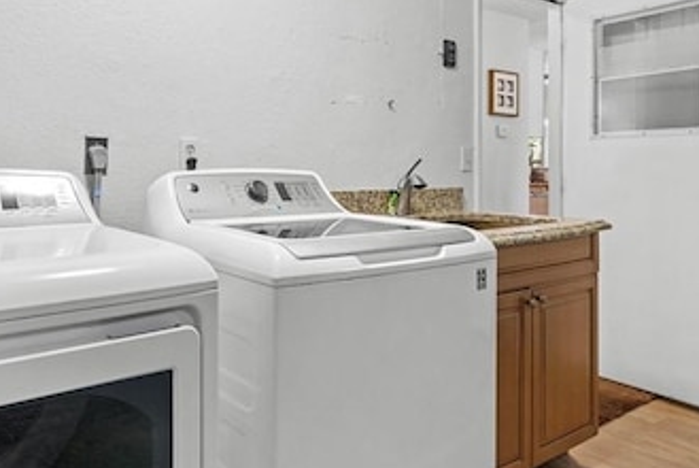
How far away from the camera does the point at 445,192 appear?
278cm

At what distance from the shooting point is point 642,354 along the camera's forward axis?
11.0ft

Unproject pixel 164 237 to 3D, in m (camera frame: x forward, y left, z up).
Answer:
(1.55, 0.49, -0.01)

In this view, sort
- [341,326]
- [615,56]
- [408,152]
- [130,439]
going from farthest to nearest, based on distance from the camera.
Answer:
[615,56]
[408,152]
[341,326]
[130,439]

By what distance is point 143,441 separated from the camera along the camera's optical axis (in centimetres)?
103

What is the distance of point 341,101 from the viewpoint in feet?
7.70

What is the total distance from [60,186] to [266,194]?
616mm

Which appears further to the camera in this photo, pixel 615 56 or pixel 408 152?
pixel 615 56

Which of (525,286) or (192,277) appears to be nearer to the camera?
(192,277)

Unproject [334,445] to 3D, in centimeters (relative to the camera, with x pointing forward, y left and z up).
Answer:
(130, 4, -42)

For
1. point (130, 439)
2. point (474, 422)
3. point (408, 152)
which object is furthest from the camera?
point (408, 152)

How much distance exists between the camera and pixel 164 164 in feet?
6.05

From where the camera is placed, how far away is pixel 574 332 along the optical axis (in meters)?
2.45

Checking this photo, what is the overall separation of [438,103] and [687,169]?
1252mm

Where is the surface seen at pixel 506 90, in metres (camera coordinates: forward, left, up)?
(4.00, -0.98, 0.93)

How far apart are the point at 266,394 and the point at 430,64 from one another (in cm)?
189

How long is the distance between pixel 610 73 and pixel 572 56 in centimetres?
21

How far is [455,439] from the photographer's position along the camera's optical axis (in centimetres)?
153

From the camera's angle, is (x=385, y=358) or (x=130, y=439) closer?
(x=130, y=439)

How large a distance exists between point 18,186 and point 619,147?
2961 millimetres

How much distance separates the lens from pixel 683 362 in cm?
320

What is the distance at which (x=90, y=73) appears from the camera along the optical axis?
165 centimetres

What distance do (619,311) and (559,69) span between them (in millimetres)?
1404
